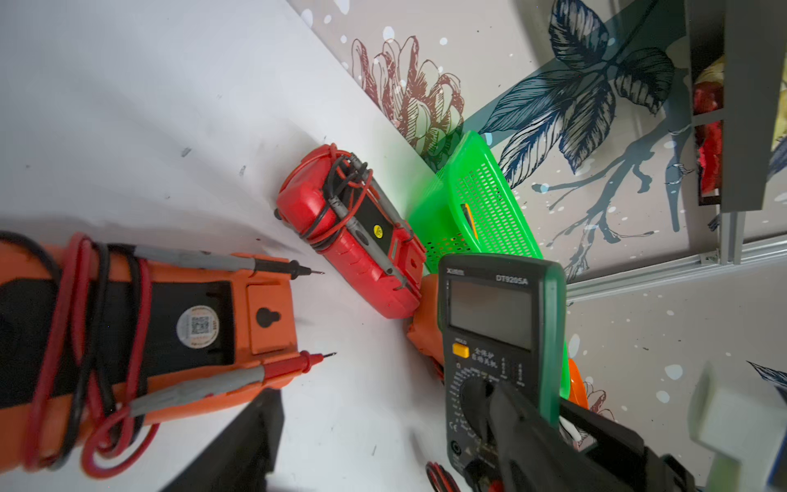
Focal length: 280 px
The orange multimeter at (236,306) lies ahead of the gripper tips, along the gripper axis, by six centimetres.
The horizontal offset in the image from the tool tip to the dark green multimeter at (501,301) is seven centimetres to the right.
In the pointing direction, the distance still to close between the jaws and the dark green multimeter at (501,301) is eight centimetres.
